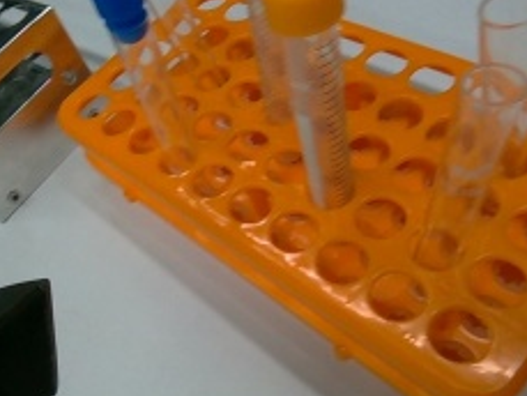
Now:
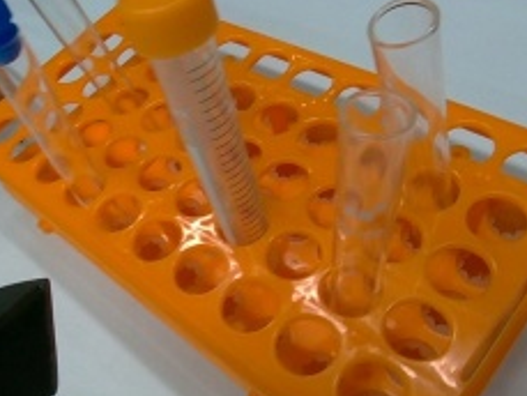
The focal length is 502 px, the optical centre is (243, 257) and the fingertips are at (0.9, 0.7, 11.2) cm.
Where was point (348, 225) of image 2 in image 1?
[452, 185]
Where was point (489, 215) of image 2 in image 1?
out of view
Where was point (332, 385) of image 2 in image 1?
[424, 330]
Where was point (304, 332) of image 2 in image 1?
[386, 287]
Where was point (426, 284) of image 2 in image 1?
[506, 243]
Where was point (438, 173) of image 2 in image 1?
[518, 145]
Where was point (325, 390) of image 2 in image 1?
[418, 334]
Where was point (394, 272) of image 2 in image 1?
[476, 232]
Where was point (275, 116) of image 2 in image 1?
[353, 93]
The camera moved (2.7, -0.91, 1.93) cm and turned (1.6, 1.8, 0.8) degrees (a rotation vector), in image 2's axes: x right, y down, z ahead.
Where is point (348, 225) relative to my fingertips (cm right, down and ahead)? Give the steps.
In image 1: (452, 185)
Lens distortion: small
With the camera's turn undone = (452, 185) rotated by (-1.6, -1.8, -0.8) degrees = (432, 197)
Disparity in x = 432 − 348 = 84 px
Pixels from centre = 432 − 243 = 189 px
Depth = (focal length × move right − pixels from centre × move ahead) / disparity = (502 × 2.7 − 189 × 1.93) / 84 = (1355.4 − 364.77) / 84 = 990.63 / 84 = 11.8 cm
Right of the camera = (x − centre x) × depth / focal length = (348 − 243) × 11.8 / 502 = 2.5 cm
Down from the camera = (y − centre y) × depth / focal length = (225 − 257) × 11.8 / 502 = -0.8 cm
From the fingertips = (right, down, depth) − fingertips = (2.5, -0.8, 11.8) − (0.9, 0.7, 11.2) = (1.6, -1.5, 0.6) cm
Would closing now pinch that exact spot? maybe
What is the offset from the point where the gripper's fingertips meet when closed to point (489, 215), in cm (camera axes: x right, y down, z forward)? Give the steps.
In image 1: out of view, so can't triangulate
Estimated depth ≈ 16.1 cm
Right of the camera = (x − centre x) × depth / focal length = (489 − 243) × 16.1 / 502 = 7.9 cm
Down from the camera = (y − centre y) × depth / focal length = (215 − 257) × 16.1 / 502 = -1.3 cm
From the fingertips = (right, down, depth) − fingertips = (7.9, -1.3, 16.1) − (0.9, 0.7, 11.2) = (7.0, -2.0, 4.9) cm
Would closing now pinch that exact spot? no
